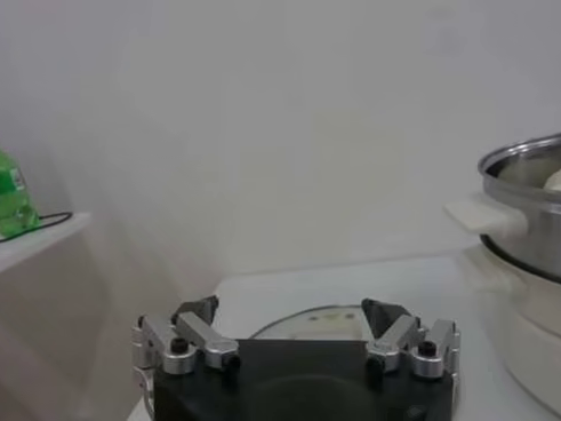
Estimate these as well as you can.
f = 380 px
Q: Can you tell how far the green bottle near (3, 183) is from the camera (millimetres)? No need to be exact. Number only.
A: 578
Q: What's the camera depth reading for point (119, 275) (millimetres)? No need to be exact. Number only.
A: 855
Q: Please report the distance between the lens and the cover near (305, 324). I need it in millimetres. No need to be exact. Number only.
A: 542
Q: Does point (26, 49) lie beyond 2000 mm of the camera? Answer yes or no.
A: No.
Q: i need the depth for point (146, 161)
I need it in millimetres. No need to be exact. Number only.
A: 750
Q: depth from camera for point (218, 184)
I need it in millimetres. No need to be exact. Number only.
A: 735
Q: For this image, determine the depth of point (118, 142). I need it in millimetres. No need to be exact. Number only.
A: 750
